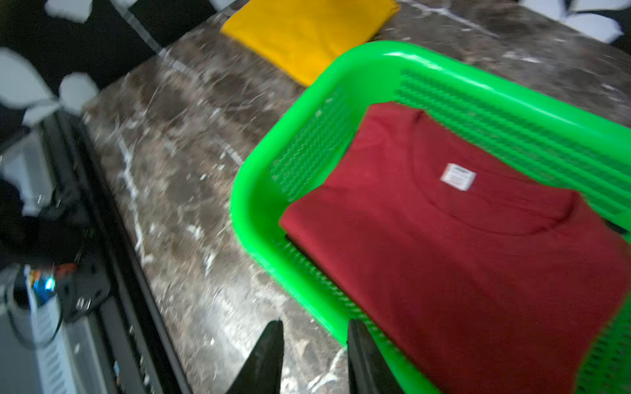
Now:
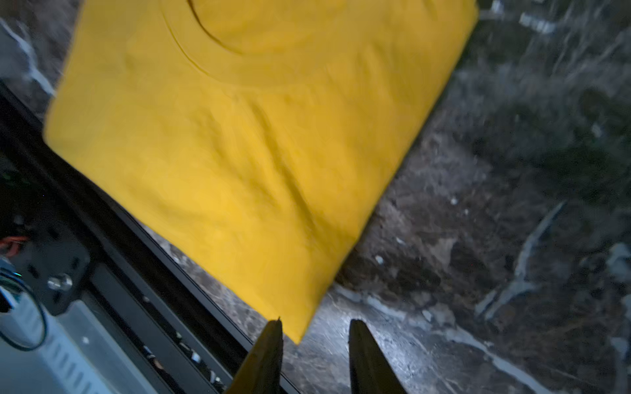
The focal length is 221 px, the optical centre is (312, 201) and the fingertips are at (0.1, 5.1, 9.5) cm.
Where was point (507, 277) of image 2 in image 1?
[326, 370]
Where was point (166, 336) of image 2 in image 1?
[132, 358]
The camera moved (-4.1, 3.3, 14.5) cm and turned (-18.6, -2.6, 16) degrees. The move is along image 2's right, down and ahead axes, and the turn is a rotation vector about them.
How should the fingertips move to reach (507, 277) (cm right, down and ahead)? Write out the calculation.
Same point in image 1: (326, 370)
Lens distortion: small
Corrected for the turn = (326, 370) rotated by (18.6, 2.6, -16) degrees = (363, 268)
Parallax in x = 363 - 507 = -144 px
Pixels from centre = 363 - 312 = 51 px
Depth = (focal length · move right - pixels from centre · move ahead) / parallax = (221 · (-4.1) - 51 · 14.5) / (-144) = (-906.1 - 739.5) / (-144) = -1645.6 / (-144) = 11.4 cm
Right of the camera ≈ 10.1 cm
Down from the camera ≈ 3.7 cm
Offset = (right, down, depth) - fingertips = (10.1, 3.7, 11.4) - (0.1, 5.1, 9.5) = (10.0, -1.4, 1.9) cm
Between the fingers? no
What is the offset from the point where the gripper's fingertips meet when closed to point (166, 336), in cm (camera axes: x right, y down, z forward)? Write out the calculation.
Same point in image 1: (132, 358)
Lens distortion: small, but non-square pixels can throw off triangulation
Estimated depth ≈ 16.5 cm
Right of the camera ≈ -10.9 cm
Down from the camera ≈ 9.4 cm
Offset = (right, down, depth) - fingertips = (-10.9, 9.4, 16.5) - (0.1, 5.1, 9.5) = (-11.0, 4.3, 7.0) cm
Between the fingers? no
